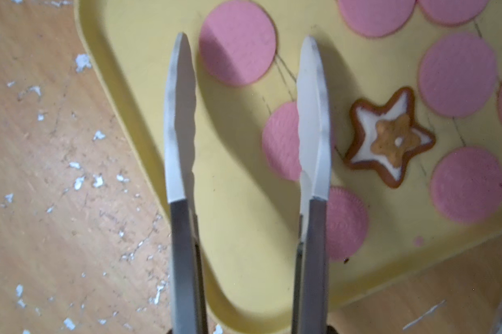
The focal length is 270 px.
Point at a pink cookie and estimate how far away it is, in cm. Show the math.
Pixel: (238, 39)
Edges: (203, 22), (271, 61)
Size in pixels = √((271 - 203)² + (61 - 22)²) = 78 px
Real size ≈ 4.4 cm
Depth = focal length × real size / size in pixels = 270 × 4.4 / 78 = 15.2 cm
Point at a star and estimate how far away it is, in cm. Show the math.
Pixel: (392, 139)
Edges: (352, 105), (413, 156)
Size in pixels = √((413 - 352)² + (156 - 105)²) = 80 px
Real size ≈ 4.3 cm
Depth = focal length × real size / size in pixels = 270 × 4.3 / 80 = 14.5 cm
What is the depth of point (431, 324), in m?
0.175
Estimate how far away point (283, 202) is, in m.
0.165
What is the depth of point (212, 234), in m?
0.167
